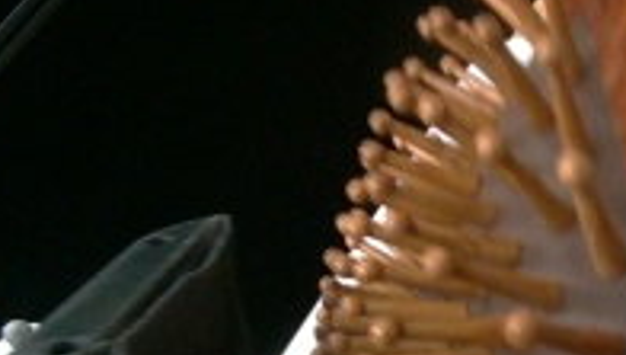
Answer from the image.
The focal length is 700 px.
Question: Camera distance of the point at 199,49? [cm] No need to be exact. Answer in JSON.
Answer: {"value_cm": 114}

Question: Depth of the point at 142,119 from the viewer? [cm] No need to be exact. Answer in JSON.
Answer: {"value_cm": 111}

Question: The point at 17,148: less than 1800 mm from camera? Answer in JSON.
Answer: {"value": true}

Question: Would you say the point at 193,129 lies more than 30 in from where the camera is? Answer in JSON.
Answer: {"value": true}

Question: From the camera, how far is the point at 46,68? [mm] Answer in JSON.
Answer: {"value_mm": 1049}

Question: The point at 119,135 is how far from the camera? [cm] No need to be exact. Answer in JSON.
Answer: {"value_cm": 109}

